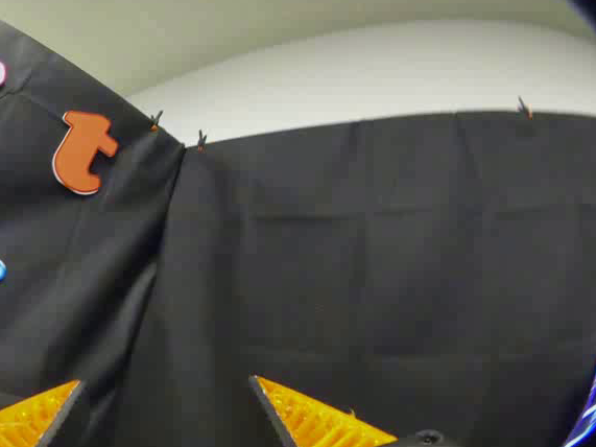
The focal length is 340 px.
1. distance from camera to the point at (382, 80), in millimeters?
1416 mm
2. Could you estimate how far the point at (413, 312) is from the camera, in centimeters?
62.7 cm
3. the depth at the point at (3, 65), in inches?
18.7 in
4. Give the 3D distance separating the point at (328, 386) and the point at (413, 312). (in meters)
0.230 m
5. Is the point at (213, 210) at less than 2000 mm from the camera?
yep
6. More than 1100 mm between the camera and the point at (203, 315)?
nope
